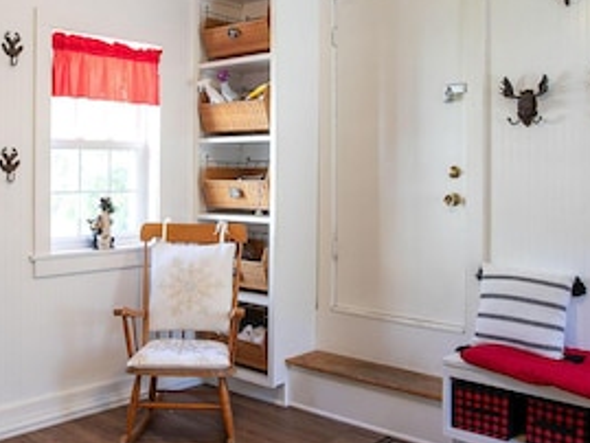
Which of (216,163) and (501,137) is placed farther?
(216,163)

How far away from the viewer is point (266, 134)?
3.79 meters

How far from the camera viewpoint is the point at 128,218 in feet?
12.7

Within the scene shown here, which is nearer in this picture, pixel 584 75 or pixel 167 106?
pixel 584 75

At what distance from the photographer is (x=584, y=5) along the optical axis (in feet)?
10.2

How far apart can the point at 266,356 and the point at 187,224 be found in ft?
2.75

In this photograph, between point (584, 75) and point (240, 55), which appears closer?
point (584, 75)

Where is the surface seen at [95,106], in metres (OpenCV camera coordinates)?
(-1.09, -0.63, 3.64)

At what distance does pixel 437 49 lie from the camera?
137 inches

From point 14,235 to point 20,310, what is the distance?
0.37 m

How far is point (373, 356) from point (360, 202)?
0.83m

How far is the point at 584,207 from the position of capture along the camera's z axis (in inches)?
124

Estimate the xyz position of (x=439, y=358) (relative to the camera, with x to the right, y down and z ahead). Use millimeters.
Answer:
(709, 675, 3577)

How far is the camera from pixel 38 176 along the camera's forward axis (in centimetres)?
332

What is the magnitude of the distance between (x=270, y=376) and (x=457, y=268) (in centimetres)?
115

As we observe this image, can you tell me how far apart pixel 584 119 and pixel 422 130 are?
2.49 feet

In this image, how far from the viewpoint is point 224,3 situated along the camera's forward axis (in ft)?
13.7

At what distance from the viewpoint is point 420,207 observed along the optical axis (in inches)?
142

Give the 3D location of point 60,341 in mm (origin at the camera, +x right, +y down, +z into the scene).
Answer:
(-1214, 611, 3493)

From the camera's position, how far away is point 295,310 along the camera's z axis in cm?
387

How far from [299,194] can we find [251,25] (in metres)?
0.98
